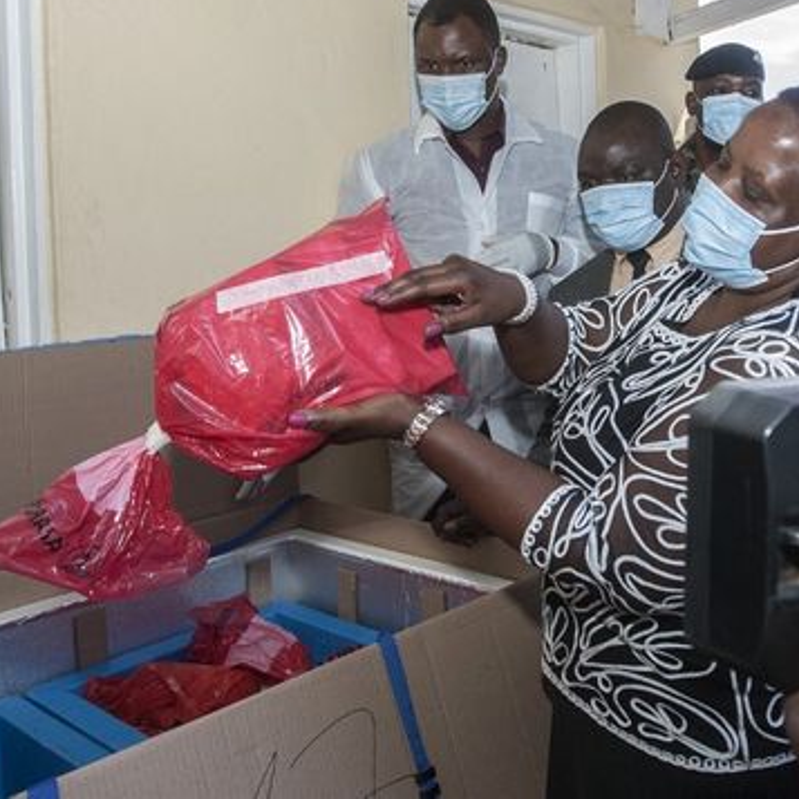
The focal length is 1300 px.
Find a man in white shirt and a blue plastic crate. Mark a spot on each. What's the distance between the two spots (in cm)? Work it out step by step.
Man in white shirt: at (473, 209), depth ≈ 247.6 cm
Blue plastic crate: at (171, 647), depth ≈ 192.4 cm
Offset in the image plane ≈ 82.0 cm
Depth offset = 247.6 − 192.4 = 55.2 cm
Straight-line distance = √(offset in the image plane² + depth offset²) = √(82.0² + 55.2²) = 98.8 cm
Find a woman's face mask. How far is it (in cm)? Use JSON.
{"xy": [730, 238], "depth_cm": 136.7}
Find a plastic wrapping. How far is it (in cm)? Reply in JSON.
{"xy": [227, 406], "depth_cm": 140.0}
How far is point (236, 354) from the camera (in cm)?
140.6
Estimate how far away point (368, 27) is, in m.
2.716
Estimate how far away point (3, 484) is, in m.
1.805
